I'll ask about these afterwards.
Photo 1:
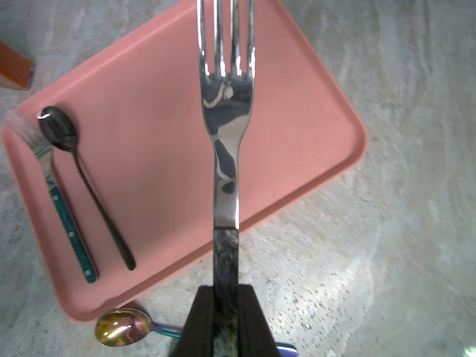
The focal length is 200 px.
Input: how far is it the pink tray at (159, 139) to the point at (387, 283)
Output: 11.6 inches
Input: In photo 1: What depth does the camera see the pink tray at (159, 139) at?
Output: 9.6 inches
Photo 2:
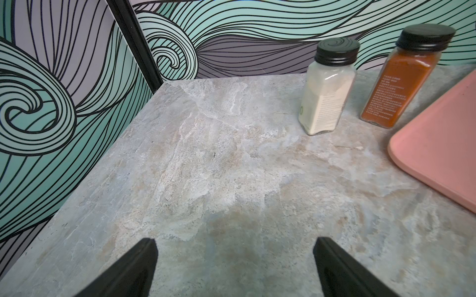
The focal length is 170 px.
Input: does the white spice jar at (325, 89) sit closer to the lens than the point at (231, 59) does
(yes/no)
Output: yes
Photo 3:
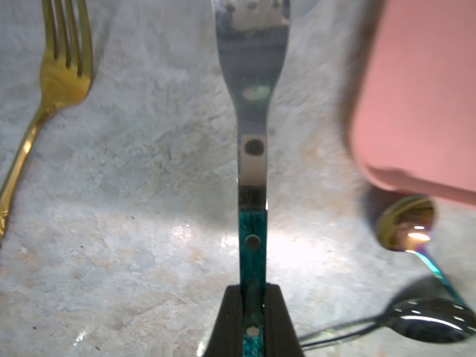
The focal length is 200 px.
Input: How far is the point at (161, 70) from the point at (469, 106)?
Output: 7.4 inches
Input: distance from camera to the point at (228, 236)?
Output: 5.5 inches
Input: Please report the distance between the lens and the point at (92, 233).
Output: 5.6 inches
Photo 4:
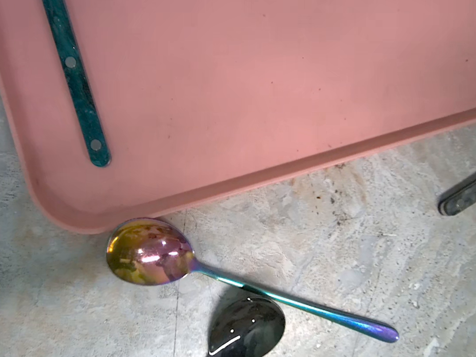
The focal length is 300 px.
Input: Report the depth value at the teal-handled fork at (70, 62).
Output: 7.1 inches
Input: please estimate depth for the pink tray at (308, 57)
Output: 8.6 inches
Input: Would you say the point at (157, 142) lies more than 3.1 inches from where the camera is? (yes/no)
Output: yes
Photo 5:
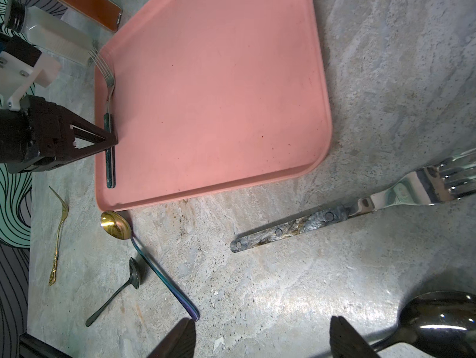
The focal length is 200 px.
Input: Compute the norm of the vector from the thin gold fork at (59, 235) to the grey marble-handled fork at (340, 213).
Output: 22.5 inches
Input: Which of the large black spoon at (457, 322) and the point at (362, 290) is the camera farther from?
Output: the point at (362, 290)
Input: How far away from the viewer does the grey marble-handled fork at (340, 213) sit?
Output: 5.8 inches
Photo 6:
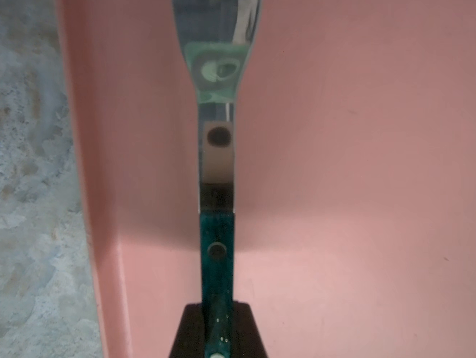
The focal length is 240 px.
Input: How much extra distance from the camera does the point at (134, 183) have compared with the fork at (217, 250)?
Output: 1.3 inches
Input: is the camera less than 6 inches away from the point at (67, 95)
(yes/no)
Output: yes
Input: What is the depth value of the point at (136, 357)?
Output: 5.3 inches
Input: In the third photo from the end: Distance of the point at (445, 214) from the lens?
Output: 9.1 inches
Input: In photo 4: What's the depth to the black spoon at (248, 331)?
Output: 6.8 inches
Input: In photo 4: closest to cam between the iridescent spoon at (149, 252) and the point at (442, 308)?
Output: the iridescent spoon at (149, 252)
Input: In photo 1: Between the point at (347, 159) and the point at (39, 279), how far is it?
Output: 15.4 inches
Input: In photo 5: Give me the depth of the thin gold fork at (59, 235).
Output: 18.8 inches
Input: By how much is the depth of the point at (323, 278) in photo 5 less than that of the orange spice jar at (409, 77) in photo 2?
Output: 1.0 inches
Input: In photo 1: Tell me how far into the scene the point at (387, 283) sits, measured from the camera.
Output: 8.5 inches
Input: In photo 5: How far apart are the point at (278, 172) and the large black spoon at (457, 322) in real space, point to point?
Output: 5.6 inches
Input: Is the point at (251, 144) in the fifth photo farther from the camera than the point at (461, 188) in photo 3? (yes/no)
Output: yes
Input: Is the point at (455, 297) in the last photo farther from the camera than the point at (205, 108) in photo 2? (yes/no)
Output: no
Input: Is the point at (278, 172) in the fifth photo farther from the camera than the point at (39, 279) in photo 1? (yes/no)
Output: no
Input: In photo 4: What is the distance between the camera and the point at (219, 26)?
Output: 8.1 inches
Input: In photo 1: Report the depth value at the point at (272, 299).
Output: 8.6 inches
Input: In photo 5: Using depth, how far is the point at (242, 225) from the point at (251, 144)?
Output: 3.0 inches
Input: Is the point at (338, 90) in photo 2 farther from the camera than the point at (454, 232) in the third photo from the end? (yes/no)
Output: no
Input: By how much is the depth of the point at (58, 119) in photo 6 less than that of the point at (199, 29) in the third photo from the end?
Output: 3.9 inches
